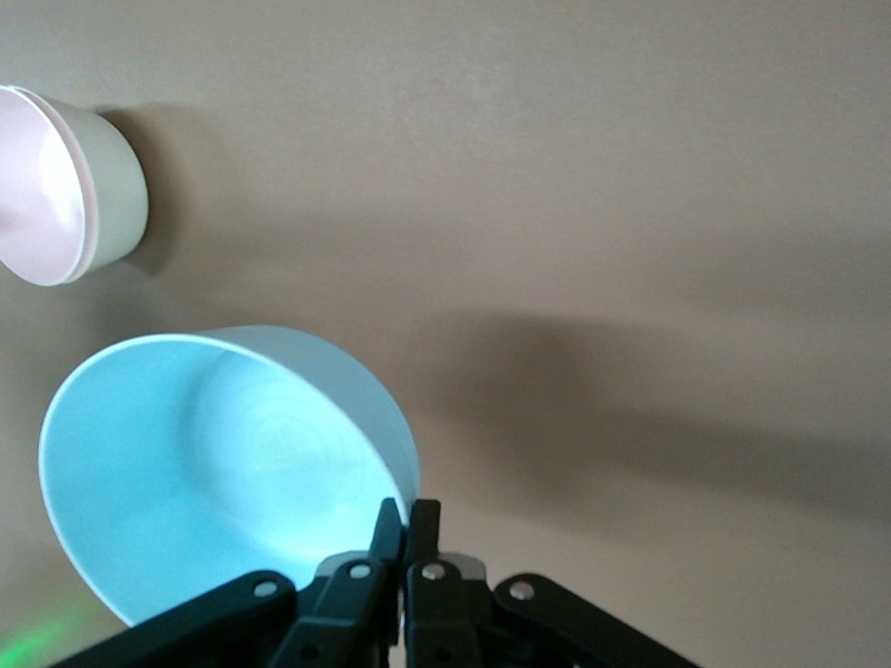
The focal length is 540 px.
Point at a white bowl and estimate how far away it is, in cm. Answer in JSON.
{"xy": [119, 181], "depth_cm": 33.5}
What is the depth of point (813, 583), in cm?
25.8
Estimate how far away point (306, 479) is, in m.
0.195
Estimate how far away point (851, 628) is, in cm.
25.7
